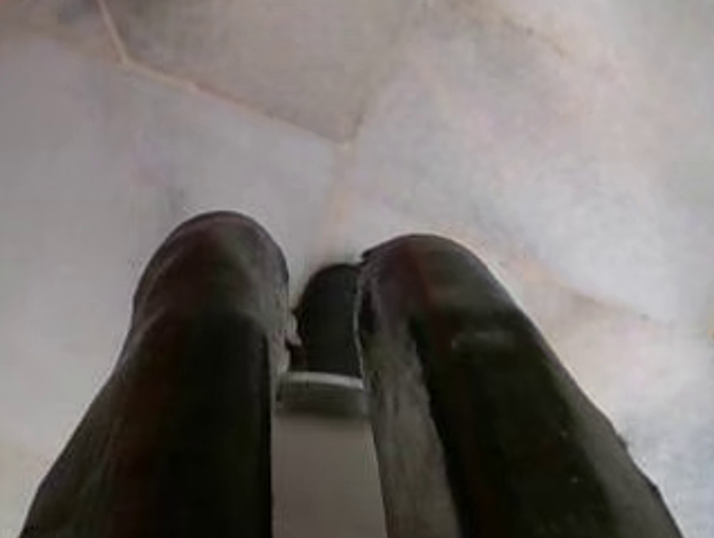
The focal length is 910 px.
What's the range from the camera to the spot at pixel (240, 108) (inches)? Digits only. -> 25.0
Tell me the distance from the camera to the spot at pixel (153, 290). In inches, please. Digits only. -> 3.5
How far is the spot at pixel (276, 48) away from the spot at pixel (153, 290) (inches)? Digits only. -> 22.4
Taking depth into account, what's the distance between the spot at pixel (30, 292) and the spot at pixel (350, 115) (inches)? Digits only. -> 10.3
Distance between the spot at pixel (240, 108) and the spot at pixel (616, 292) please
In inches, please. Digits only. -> 11.6
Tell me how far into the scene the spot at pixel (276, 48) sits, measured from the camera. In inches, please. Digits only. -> 24.9
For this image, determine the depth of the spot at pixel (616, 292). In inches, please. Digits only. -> 26.0
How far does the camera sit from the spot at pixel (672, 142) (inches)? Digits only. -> 25.8
